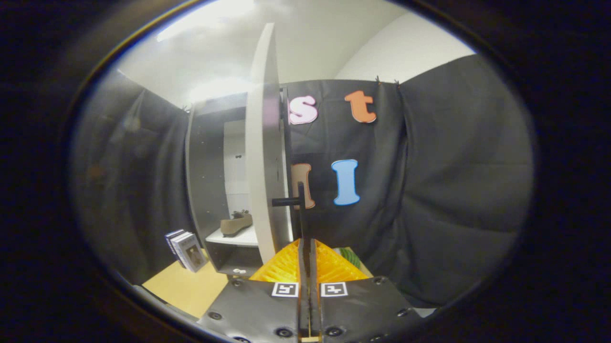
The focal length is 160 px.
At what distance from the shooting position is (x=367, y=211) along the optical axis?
898 millimetres

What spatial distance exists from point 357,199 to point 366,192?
74mm

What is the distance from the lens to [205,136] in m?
0.52

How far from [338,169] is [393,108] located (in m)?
0.60

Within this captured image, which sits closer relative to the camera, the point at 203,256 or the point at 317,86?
the point at 203,256

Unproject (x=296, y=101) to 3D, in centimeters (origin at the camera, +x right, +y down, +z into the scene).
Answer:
(-8.8, -56.5, 89.9)

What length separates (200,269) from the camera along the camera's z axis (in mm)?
545

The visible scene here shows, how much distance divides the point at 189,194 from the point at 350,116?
0.94m

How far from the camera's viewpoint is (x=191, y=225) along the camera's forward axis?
0.85 metres

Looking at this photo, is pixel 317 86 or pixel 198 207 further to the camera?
pixel 317 86

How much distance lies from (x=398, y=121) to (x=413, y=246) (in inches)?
35.42

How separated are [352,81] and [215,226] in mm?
1259

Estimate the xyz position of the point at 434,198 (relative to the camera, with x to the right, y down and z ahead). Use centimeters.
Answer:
(66.2, 12.9, 62.9)

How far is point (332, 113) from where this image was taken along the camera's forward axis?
34.72 inches

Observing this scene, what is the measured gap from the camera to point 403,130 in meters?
0.82

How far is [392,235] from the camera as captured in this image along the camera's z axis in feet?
3.01

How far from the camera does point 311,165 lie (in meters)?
0.90

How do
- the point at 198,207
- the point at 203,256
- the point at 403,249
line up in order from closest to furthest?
the point at 198,207
the point at 203,256
the point at 403,249

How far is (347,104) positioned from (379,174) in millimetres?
543

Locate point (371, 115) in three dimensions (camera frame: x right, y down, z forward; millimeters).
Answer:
(385, -449, 850)

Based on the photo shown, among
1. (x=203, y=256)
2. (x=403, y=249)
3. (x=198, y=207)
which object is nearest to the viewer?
(x=198, y=207)

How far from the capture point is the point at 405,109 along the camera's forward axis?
0.80 meters
